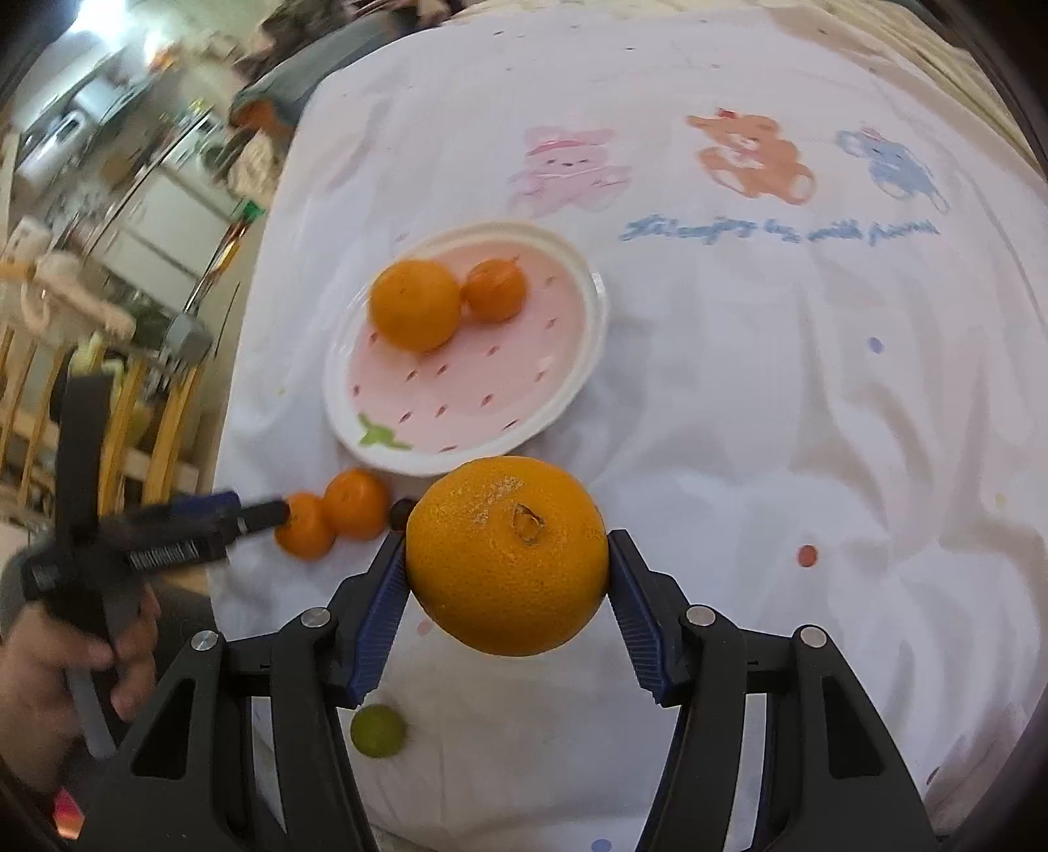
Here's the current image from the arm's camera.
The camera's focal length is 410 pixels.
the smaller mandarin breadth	4.4 centimetres
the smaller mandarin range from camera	24.1 centimetres
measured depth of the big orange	23.3 centimetres
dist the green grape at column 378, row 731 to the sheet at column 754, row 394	26.5 centimetres
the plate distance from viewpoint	21.5 centimetres
